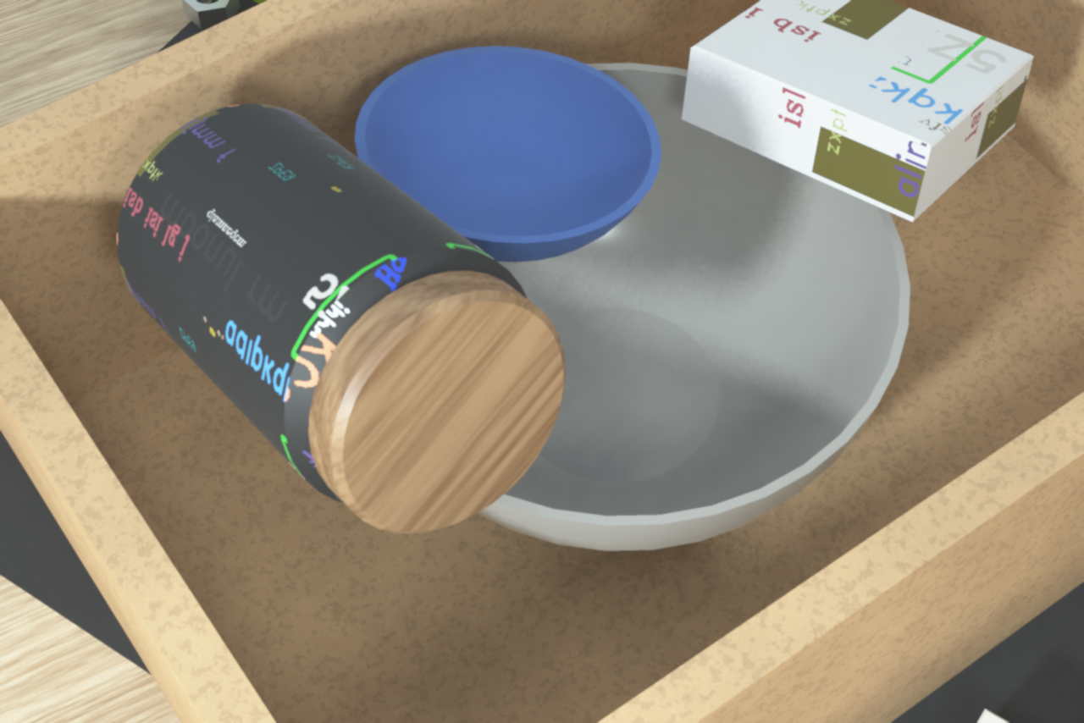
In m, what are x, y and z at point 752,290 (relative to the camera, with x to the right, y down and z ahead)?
(0.072, -0.024, 0.578)

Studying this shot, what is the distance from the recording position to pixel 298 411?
401mm

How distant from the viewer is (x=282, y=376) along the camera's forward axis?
0.401 metres

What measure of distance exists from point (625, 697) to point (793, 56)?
0.203 metres

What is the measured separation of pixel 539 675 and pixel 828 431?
0.382 feet

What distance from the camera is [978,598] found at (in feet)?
1.524

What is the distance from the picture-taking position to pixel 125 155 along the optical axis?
50.8 centimetres

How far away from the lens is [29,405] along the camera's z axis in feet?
1.426

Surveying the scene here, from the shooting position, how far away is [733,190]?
57.7cm

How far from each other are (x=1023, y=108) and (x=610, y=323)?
0.581 feet

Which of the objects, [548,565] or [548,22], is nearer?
[548,565]

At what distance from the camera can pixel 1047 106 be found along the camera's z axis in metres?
0.610

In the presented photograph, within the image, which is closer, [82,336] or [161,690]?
[161,690]

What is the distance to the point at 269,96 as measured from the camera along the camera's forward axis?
52.7 centimetres

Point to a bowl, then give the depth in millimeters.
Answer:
(512,147), 553 millimeters

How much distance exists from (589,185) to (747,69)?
0.063 meters

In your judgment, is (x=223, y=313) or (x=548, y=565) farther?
(x=548, y=565)

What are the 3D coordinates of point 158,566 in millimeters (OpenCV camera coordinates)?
(-93, 50, 408)
